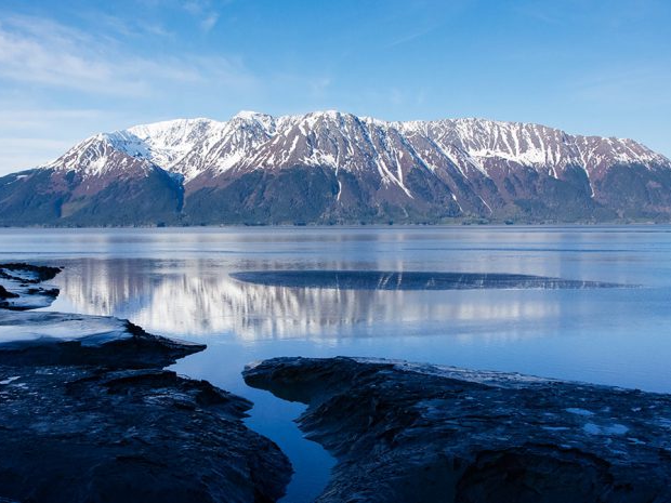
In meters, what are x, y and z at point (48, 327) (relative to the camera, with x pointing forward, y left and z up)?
(31.73, 14.06, -3.71)

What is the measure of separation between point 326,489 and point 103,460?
502 cm

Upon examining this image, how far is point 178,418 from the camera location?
1770 cm

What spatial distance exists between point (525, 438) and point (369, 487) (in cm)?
396

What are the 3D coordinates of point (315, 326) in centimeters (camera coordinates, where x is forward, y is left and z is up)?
(3786, 116, -429)

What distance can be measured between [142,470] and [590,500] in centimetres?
896

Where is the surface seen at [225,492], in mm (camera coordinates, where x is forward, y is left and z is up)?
(13782, 2308, -5069)

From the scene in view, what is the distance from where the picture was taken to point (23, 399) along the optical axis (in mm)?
18085

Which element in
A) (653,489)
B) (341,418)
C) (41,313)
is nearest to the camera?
(653,489)

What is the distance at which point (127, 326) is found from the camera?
32801 millimetres

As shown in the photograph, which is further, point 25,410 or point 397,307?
point 397,307

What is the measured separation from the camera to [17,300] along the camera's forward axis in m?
45.4

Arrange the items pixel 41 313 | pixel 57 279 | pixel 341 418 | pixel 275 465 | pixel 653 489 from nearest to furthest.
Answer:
pixel 653 489 < pixel 275 465 < pixel 341 418 < pixel 41 313 < pixel 57 279

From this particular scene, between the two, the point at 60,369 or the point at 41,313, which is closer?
the point at 60,369

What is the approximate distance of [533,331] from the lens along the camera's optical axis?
3574 cm

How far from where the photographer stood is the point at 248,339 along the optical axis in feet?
112

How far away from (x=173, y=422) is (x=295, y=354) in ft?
43.1

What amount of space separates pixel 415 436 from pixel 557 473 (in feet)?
12.1

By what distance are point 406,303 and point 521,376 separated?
23874mm

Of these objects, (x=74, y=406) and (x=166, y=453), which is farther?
(x=74, y=406)

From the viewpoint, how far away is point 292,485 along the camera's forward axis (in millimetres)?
15726

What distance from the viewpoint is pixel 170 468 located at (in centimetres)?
1393

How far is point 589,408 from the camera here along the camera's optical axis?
1856 cm
